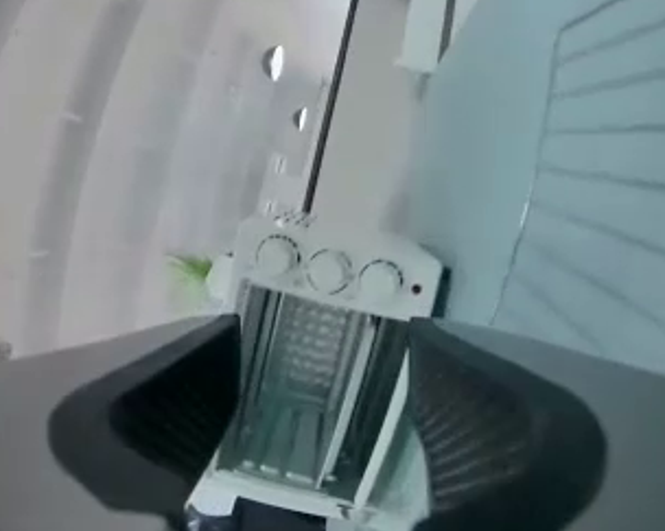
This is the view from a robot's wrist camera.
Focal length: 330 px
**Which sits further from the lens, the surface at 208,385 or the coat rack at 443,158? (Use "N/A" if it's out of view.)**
N/A

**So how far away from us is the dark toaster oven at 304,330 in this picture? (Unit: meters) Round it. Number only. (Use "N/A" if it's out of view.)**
N/A

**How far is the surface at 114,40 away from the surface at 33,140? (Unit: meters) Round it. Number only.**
1.3

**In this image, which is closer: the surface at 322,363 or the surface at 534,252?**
surface at 534,252

